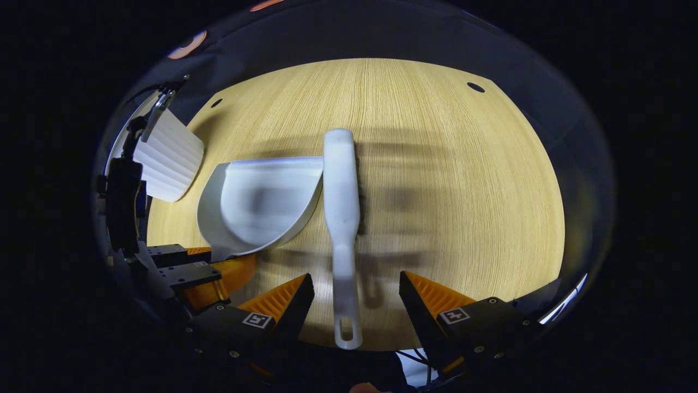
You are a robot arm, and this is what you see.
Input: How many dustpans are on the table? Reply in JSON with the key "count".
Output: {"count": 1}
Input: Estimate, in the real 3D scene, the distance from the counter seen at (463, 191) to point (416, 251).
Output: My estimate is 10.7 cm.
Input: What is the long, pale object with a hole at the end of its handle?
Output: A small hand broom
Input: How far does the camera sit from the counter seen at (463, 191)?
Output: That's 19.2 cm.
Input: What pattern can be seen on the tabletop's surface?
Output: It has a light wood grain pattern of fine streaks.
